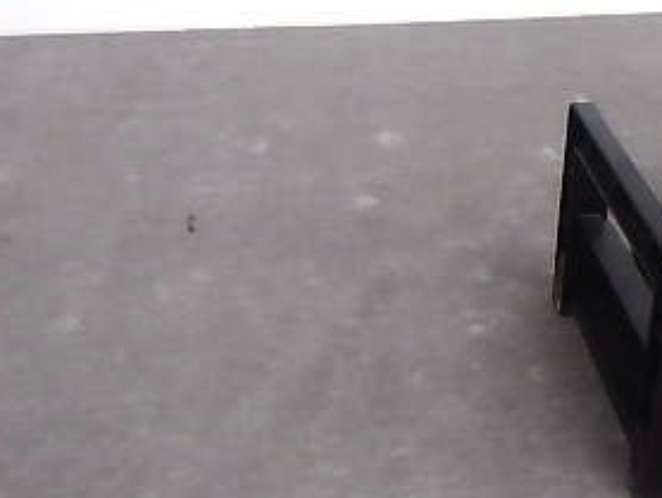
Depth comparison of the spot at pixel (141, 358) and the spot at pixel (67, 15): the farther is the spot at pixel (67, 15).
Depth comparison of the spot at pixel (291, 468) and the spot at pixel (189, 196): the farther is the spot at pixel (189, 196).
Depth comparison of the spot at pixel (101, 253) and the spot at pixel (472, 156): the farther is the spot at pixel (472, 156).
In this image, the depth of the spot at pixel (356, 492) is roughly 317 millimetres.
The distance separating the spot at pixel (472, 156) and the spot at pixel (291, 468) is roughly 249 millimetres.
